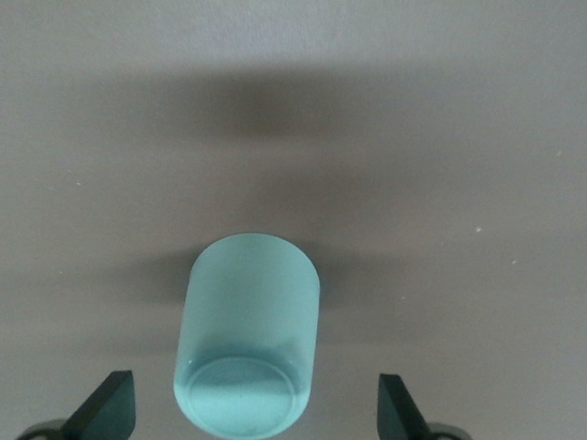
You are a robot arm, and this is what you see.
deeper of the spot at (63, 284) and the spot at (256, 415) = spot at (63, 284)
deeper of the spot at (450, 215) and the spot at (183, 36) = spot at (450, 215)
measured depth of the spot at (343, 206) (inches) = 8.8
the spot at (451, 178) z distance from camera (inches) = 8.6
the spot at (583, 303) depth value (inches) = 9.9
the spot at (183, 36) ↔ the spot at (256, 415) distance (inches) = 6.7
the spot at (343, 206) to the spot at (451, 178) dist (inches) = 2.3
